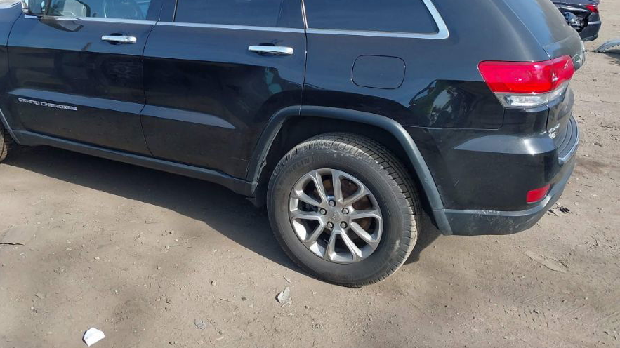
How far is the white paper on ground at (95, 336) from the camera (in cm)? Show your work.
Edge pixels: (83, 342), (101, 330)
Actual size ≈ 10.5 cm
Size in the image = √((101 − 83)² + (342 − 330)²) = 22 px
Focal length ≈ 590 px
Depth = focal length × actual size / size in the image = 590 × 10.5 / 22 = 281.6 cm
